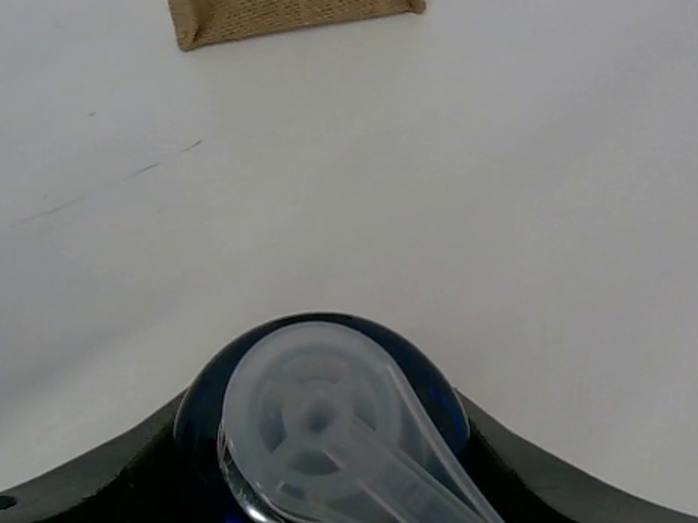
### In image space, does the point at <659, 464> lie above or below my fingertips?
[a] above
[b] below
[b]

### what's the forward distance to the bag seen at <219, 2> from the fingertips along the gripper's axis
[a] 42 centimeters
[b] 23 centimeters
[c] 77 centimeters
[b]

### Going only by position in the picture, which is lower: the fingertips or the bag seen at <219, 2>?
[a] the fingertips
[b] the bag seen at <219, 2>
[a]

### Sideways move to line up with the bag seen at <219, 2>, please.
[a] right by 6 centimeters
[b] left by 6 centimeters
[b]

